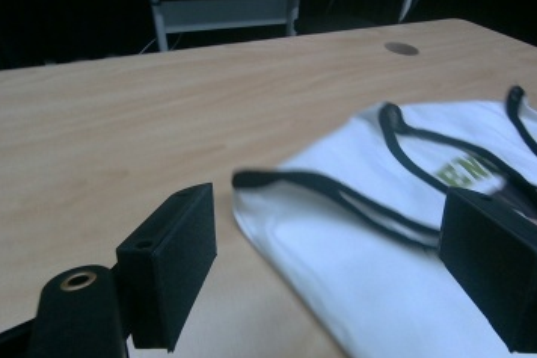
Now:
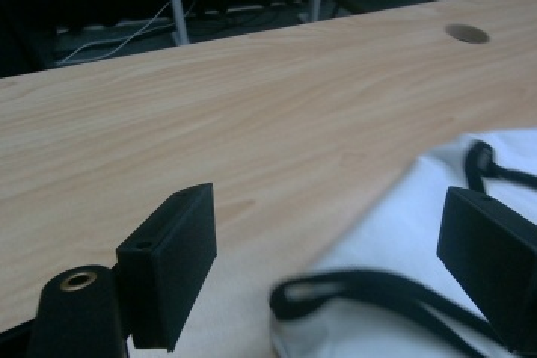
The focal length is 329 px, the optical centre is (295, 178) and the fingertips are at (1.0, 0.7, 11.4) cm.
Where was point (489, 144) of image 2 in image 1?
[402, 111]
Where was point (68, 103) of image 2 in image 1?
[80, 85]
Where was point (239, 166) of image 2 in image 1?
[214, 126]
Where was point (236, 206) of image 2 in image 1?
[210, 148]
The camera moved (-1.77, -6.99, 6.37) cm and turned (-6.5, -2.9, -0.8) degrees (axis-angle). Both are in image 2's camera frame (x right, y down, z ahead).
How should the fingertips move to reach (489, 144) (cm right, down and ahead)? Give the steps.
Match in image 1: (402, 111)
Lens distortion: small
Corrected for the turn = (402, 111) rotated by (6.5, 2.9, 0.8) degrees = (426, 71)
Disparity in y = 71 - 144 = -73 px
Pixels from centre = 71 - 178 = -107 px
Depth = (focal length * move down - pixels from centre * move ahead) / disparity = (329 * (-6.99) - (-107) * 6.37) / (-73) = (-2299.71 - (-681.59)) / (-73) = -1618.12 / (-73) = 22.2 cm
Right of the camera ~ 13.2 cm
Down from the camera ~ -2.4 cm
Offset = (right, down, depth) - fingertips = (13.2, -2.4, 22.2) - (1.0, 0.7, 11.4) = (12.2, -3.1, 10.8) cm
Between the fingers? no
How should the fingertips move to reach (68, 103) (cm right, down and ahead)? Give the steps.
Match in image 1: (80, 85)
Lens distortion: small
Corrected for the turn = (80, 85) rotated by (6.5, 2.9, 0.8) degrees = (97, 44)
Disparity in y = 44 - 103 = -59 px
Pixels from centre = 44 - 178 = -134 px
Depth = (focal length * move down - pixels from centre * move ahead) / disparity = (329 * (-6.99) - (-134) * 6.37) / (-59) = (-2299.71 - (-853.58)) / (-59) = -1446.13 / (-59) = 24.5 cm
Right of the camera ~ -17.1 cm
Down from the camera ~ -5.7 cm
Offset = (right, down, depth) - fingertips = (-17.1, -5.7, 24.5) - (1.0, 0.7, 11.4) = (-18.1, -6.4, 13.1) cm
Between the fingers? no
